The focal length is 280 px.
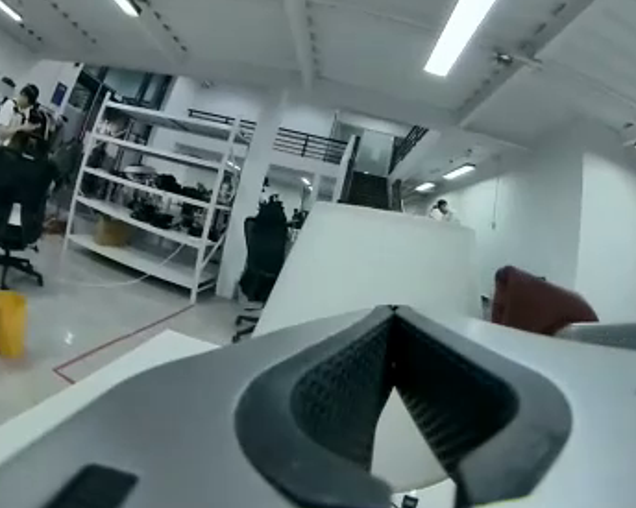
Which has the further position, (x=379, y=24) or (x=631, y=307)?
(x=631, y=307)

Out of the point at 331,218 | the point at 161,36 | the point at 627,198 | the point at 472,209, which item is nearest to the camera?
the point at 331,218

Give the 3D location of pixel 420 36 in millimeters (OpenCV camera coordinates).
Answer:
(824, -1871, 1808)

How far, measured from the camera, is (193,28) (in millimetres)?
2561

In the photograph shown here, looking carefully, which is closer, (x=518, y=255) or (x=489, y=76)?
(x=489, y=76)

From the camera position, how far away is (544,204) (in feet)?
8.659

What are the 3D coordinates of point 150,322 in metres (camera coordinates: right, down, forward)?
(-1.355, 0.594, 2.273)

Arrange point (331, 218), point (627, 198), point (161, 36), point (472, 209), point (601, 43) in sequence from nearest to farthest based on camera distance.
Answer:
point (331, 218)
point (601, 43)
point (627, 198)
point (161, 36)
point (472, 209)

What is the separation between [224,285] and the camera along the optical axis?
328.6 cm

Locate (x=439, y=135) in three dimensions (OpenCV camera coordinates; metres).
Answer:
(1.821, -1.770, 3.700)

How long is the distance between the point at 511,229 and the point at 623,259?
60.45 inches

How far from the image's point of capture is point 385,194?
20.379 ft

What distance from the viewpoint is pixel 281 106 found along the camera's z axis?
3.189 m

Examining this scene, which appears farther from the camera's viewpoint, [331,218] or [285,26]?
[285,26]

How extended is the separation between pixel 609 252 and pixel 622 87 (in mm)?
1770

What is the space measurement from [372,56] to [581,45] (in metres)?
2.000

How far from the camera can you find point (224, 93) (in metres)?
5.334

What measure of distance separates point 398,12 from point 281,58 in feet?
5.547

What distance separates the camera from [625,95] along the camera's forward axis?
1337 mm

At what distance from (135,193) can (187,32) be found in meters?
2.279

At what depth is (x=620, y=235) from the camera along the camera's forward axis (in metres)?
2.003

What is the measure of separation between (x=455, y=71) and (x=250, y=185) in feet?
8.516

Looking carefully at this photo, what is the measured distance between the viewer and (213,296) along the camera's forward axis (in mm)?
3244
